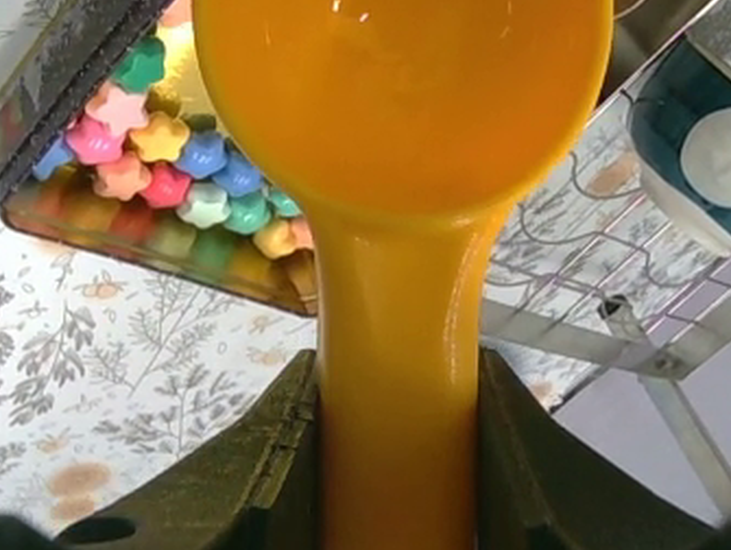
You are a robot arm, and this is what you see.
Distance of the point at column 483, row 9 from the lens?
around 0.120 meters
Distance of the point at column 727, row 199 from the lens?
around 0.341 meters
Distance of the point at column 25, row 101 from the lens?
around 0.314 meters
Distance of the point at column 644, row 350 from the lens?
around 0.599 meters
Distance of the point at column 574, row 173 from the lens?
around 0.497 meters
